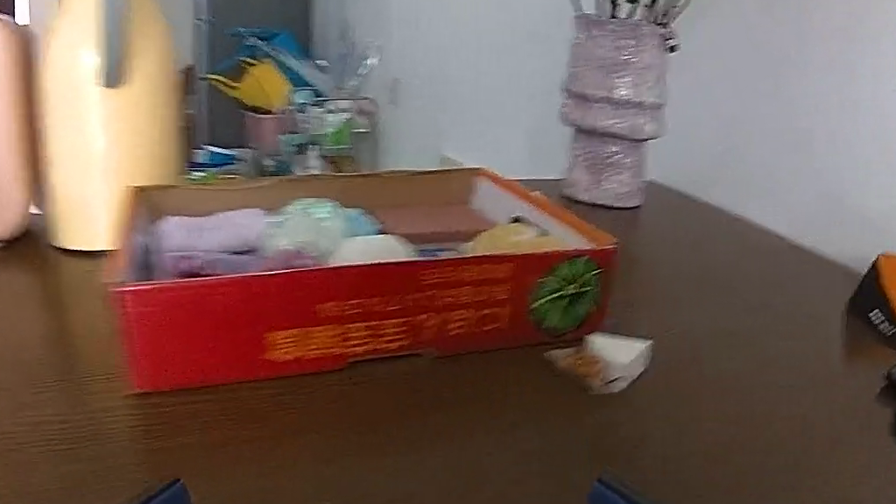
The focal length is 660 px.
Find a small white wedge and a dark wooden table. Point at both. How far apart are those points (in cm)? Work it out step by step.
Small white wedge: at (606, 360), depth: about 39.3 cm
Dark wooden table: at (396, 437), depth: about 34.4 cm
Gap in the image plane: about 13.6 cm
Depth gap = 39.3 - 34.4 = 4.9 cm
Total distance = sqrt(gap in the image plane^2 + depth gap^2) = sqrt(13.6^2 + 4.9^2) = 14.5 cm
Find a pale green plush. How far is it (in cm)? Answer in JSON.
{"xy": [313, 223], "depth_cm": 43.5}
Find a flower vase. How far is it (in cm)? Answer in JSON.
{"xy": [615, 113], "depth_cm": 73.6}
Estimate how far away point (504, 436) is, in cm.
34.8
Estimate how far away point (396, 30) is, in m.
1.99
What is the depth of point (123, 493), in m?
0.29
